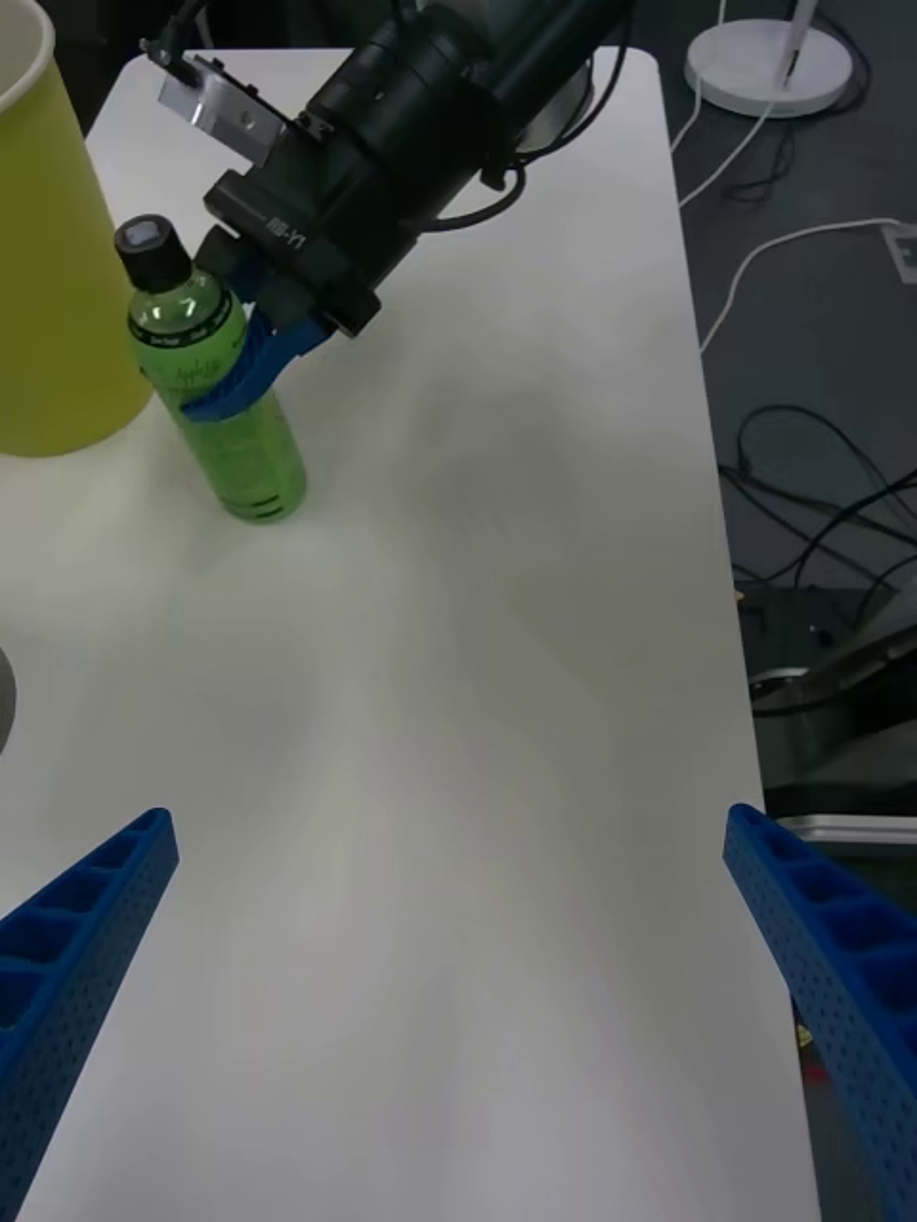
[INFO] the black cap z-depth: 332 mm
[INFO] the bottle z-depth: 358 mm
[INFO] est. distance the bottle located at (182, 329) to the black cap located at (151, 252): 36 mm
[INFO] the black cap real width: 27 mm
